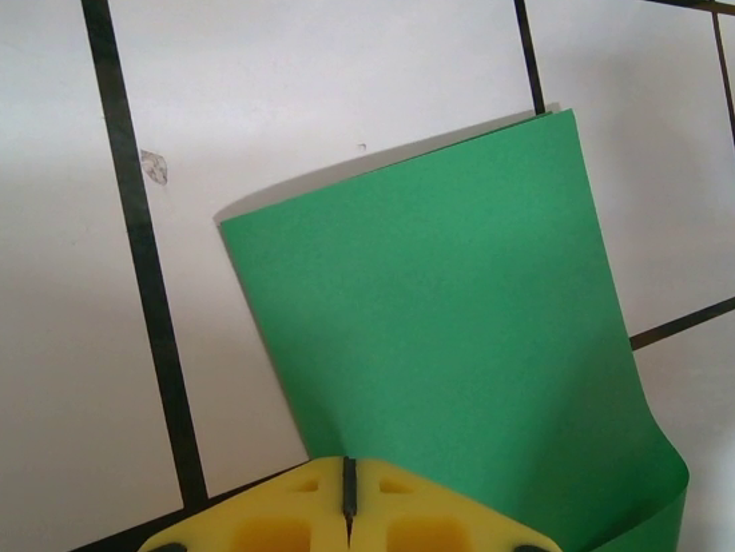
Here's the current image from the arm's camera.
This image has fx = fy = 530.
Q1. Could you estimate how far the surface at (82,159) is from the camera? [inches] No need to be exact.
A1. 3 in

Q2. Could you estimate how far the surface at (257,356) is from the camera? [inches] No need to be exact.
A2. 4 in

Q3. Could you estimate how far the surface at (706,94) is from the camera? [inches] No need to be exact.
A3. 7 in

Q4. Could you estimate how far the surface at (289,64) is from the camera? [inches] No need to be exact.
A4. 4 in

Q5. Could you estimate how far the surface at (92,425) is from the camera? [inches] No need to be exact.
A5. 3 in

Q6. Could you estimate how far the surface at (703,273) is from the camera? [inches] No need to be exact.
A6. 7 in

